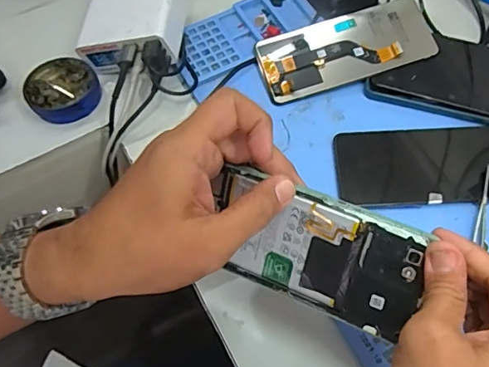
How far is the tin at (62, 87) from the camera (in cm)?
44.4
